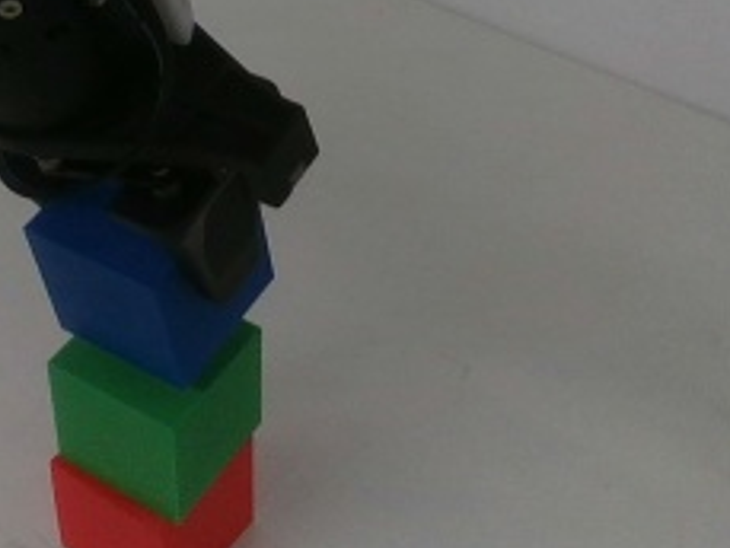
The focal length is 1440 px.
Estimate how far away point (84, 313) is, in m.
0.435
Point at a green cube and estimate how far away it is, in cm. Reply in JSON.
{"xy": [148, 434], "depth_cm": 44.2}
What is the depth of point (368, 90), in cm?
70.6
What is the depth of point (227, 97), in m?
0.366
